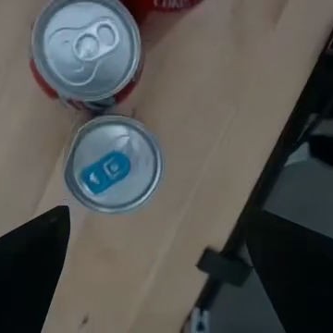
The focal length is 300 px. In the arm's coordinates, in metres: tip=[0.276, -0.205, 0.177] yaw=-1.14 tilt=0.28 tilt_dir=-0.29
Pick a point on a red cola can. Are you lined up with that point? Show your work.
Red cola can: at (85, 48)
Spot straight below the gripper: (107, 163)
Error right in the image ≈ -0.023 m
Error up in the image ≈ 0.074 m
Image right, in the arm's axes = (cos(yaw), sin(yaw)) = (cos(-1.14), sin(-1.14)) = (0.418, -0.909)
Image up, in the arm's axes = (-sin(yaw), cos(yaw)) = (0.909, 0.418)
Move = error right × image right + error up × image up = -0.023 × (0.418, -0.909) + 0.074 × (0.909, 0.418) = (0.058, 0.052) m
Goal = tip + move = (0.276, -0.205) + (0.058, 0.052) = (0.334, -0.153) m
Length of the move = √(0.058² + 0.052²) = 0.078 m
Lined up (within 0.02 m)? 0.078 ≥ 0.02, so no
